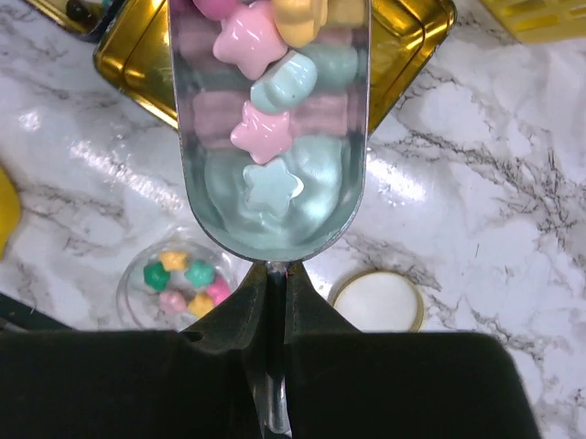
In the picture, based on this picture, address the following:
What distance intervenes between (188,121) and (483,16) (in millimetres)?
278

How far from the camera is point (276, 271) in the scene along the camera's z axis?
0.410ft

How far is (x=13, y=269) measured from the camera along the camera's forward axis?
0.968 feet

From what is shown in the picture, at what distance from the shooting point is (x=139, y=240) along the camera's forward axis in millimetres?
298

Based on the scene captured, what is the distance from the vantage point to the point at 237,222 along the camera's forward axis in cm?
12.1

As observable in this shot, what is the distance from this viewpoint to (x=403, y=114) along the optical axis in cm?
29.1

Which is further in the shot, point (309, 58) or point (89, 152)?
point (89, 152)

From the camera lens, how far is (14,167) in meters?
0.276

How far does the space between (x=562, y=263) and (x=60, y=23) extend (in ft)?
1.511

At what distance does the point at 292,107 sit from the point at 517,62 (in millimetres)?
270

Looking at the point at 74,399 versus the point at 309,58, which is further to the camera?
the point at 309,58

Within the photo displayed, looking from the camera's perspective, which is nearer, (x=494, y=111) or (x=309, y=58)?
(x=309, y=58)

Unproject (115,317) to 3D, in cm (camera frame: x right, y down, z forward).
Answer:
(-15.8, 8.5, 31.3)

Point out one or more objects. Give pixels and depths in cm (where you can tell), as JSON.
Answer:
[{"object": "metal scoop", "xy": [270, 137], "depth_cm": 11.5}, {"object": "clear jar", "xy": [179, 284]}]

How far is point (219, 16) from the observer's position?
0.101 m

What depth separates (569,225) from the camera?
32.8 centimetres

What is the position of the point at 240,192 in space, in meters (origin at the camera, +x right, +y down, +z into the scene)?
(-0.018, -0.010, 0.119)

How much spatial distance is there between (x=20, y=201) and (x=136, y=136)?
10.8cm
